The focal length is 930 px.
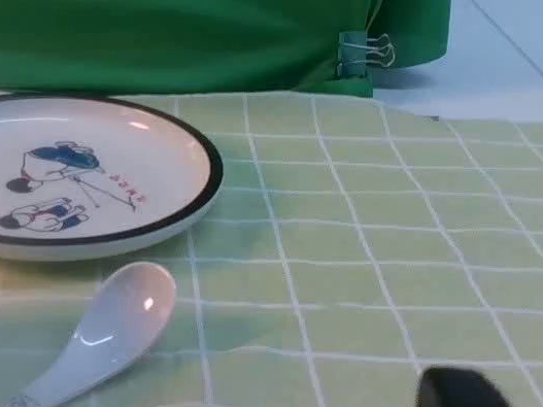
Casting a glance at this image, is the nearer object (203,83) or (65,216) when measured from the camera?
(65,216)

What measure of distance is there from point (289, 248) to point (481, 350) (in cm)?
11.4

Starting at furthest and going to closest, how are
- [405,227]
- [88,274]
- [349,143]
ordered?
1. [349,143]
2. [405,227]
3. [88,274]

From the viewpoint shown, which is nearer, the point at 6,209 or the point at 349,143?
the point at 6,209

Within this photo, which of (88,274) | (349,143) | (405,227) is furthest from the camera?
(349,143)

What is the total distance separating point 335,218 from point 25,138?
0.196 m

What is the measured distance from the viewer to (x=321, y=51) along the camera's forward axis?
71.4cm

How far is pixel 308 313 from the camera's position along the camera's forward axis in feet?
1.458

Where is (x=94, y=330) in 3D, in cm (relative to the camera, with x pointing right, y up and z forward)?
(-7.6, -5.4, 39.7)

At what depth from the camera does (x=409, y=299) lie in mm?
465

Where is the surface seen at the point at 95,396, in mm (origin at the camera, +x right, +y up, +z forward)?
(-71, -78, 375)

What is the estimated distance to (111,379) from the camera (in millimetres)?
385

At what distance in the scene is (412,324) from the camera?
44.7 cm

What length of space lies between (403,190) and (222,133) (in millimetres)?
128

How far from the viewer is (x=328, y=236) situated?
0.512m

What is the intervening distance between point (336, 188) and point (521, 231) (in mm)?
108

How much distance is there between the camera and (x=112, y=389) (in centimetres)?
38.0

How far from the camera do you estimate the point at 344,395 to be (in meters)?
0.395

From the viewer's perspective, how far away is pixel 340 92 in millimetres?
716

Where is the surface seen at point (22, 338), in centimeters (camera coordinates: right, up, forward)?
(-10.8, -5.9, 40.1)

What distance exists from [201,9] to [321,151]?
0.497 ft

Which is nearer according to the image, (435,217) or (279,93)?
(435,217)

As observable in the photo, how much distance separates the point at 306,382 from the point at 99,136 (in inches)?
9.64
